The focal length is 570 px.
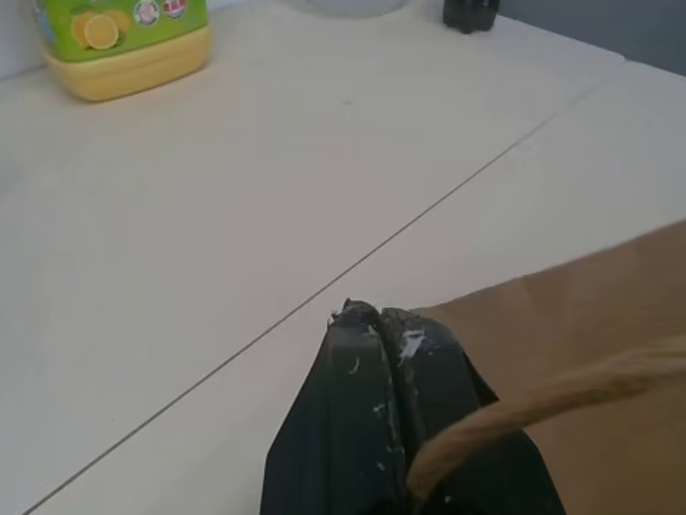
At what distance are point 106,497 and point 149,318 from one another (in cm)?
10.9

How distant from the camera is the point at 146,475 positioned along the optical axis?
0.853 ft

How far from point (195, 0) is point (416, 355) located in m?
0.533

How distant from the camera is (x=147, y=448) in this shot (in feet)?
0.887

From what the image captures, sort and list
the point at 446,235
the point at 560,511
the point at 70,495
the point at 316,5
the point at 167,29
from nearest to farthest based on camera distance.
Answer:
the point at 560,511, the point at 70,495, the point at 446,235, the point at 167,29, the point at 316,5

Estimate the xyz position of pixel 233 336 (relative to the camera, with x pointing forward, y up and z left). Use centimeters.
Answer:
(32.3, -4.6, 6.3)

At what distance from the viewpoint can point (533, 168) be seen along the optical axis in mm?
458

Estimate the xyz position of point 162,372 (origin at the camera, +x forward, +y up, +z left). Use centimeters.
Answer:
(30.3, -6.3, 9.8)

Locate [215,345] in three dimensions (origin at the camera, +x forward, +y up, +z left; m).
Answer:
(0.318, -0.050, 0.073)

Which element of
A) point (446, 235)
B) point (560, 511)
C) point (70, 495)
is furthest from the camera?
point (446, 235)

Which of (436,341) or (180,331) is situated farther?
(180,331)

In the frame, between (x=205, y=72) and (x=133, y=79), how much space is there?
7.8 centimetres

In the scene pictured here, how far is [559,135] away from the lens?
498 millimetres

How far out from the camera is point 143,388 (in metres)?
0.296

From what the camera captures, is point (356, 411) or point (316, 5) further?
point (316, 5)

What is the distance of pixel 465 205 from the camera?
16.46 inches

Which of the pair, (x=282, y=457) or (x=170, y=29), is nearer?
(x=282, y=457)

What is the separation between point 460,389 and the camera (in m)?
0.067

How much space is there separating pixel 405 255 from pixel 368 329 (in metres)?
0.300

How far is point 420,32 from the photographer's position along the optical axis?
668mm

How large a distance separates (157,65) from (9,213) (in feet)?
0.677

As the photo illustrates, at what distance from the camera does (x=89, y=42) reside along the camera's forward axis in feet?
1.567

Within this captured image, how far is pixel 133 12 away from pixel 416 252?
325 mm
